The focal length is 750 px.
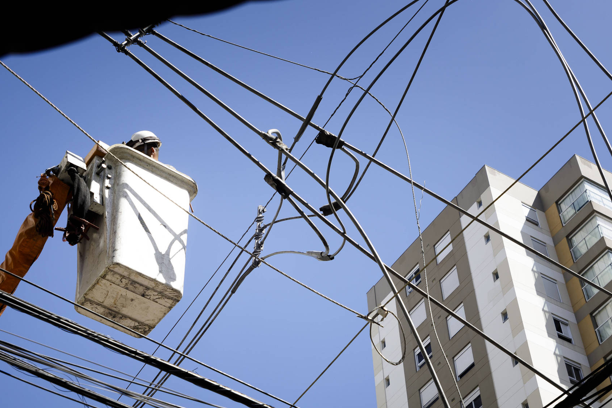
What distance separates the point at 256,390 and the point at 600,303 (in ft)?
73.4

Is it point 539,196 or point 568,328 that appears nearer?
point 568,328

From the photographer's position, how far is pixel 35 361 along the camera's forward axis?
16.9ft

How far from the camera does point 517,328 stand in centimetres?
2510

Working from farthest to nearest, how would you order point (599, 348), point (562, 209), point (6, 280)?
1. point (562, 209)
2. point (599, 348)
3. point (6, 280)

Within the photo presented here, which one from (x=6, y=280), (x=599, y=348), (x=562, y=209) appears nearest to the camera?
(x=6, y=280)

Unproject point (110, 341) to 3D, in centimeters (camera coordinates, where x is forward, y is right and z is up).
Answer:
(519, -139, -97)

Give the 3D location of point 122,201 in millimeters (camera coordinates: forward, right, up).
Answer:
(7043, -1746, 27)

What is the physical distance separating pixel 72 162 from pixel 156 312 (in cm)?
173

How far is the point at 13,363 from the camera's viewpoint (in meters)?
5.06

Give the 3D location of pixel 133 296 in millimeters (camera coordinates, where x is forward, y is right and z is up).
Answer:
(6731, -1575, -841)

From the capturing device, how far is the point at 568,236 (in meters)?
28.7

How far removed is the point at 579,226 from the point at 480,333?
75.5ft

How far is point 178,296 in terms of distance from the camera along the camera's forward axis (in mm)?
6941

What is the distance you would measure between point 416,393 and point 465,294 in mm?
4184

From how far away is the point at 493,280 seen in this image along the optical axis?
2728cm

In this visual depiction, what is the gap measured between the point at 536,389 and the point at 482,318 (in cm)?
436

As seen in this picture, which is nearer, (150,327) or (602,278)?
(150,327)

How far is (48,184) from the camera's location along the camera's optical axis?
7171mm

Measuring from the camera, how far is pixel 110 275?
6.54 meters

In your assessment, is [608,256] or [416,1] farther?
[608,256]

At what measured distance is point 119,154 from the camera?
742 centimetres

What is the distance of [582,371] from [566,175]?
28.4 feet
